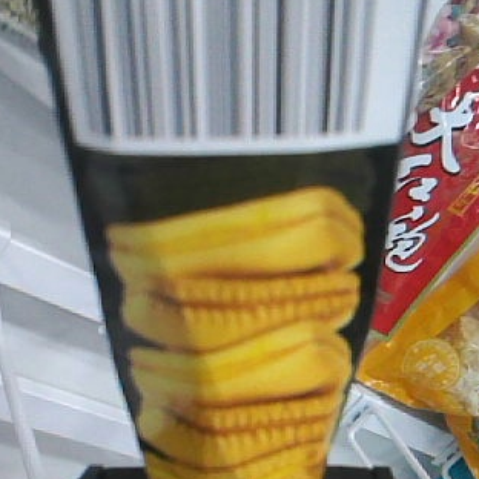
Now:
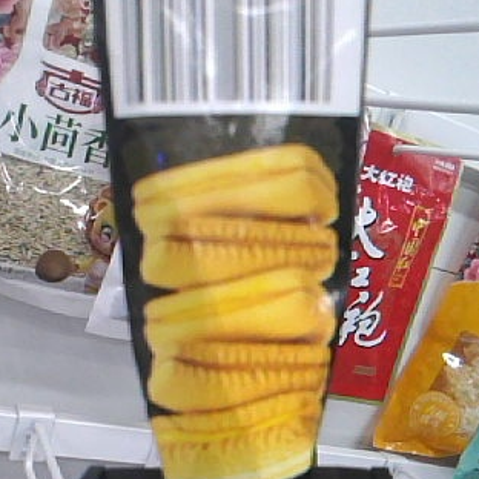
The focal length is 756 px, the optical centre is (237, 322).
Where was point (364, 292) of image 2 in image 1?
[419, 208]
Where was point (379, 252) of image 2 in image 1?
[456, 166]
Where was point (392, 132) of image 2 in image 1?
out of view
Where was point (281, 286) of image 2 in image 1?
moved
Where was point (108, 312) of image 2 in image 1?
hidden
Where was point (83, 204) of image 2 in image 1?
out of view
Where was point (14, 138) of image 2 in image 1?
out of view
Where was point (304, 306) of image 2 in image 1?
moved
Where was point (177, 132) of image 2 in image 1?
moved
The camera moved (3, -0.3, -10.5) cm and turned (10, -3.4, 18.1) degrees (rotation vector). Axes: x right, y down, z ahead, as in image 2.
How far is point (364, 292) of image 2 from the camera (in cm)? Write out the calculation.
Match in image 1: (419, 208)
Lens distortion: small
Corrected for the turn = (419, 208) rotated by (-10, 3.4, -18.1) degrees = (439, 280)
Disparity in x = 439 - 364 = 75 px
Pixels from centre = 439 - 237 = 202 px
Depth = (focal length * move right - pixels from centre * move ahead) / disparity = (756 * 3 - 202 * (-10.5)) / 75 = (2268 - (-2121)) / 75 = 4389 / 75 = 58.5 cm
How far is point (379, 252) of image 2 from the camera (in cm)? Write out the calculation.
Match in image 1: (456, 166)
Lens distortion: small
Corrected for the turn = (456, 166) rotated by (-10, 3.4, -18.1) degrees = (459, 230)
Disparity in x = 459 - 379 = 80 px
Pixels from centre = 459 - 237 = 222 px
Depth = (focal length * move right - pixels from centre * move ahead) / disparity = (756 * 3 - 222 * (-10.5)) / 80 = (2268 - (-2331)) / 80 = 4599 / 80 = 57.5 cm
